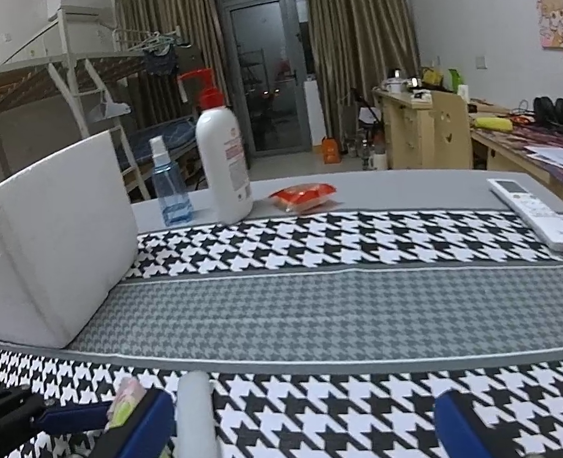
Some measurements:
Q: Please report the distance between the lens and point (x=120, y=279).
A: 35.1 centimetres
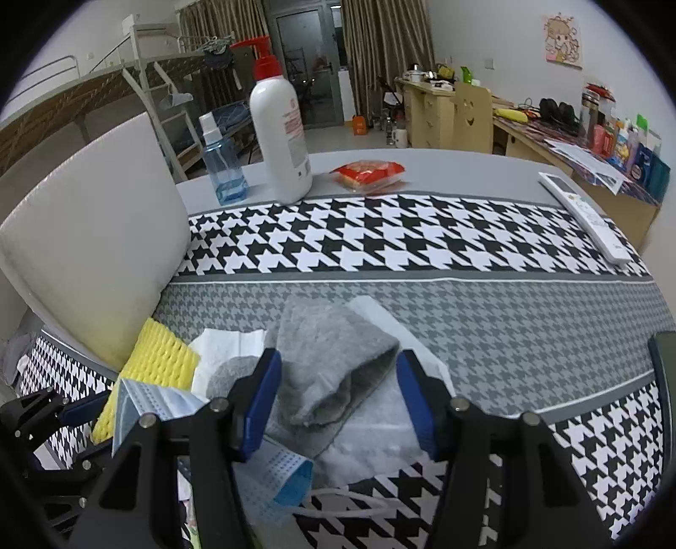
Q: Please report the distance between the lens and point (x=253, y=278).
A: 20.8 centimetres
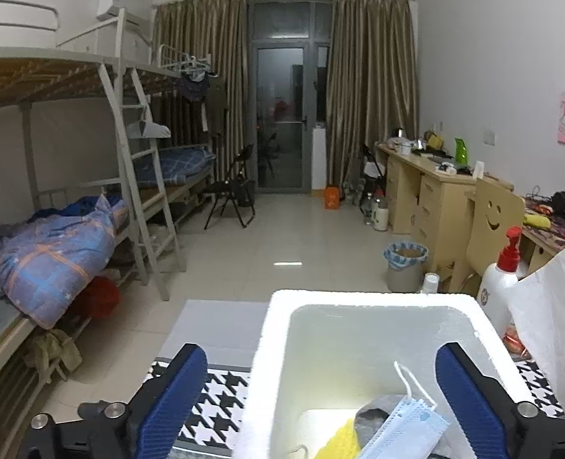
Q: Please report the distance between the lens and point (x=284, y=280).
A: 201.4 centimetres
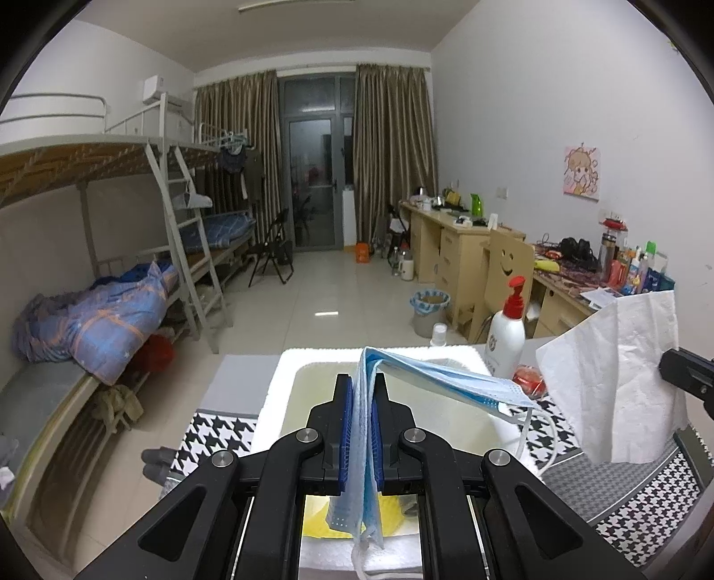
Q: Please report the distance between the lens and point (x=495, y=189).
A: 202.6 centimetres
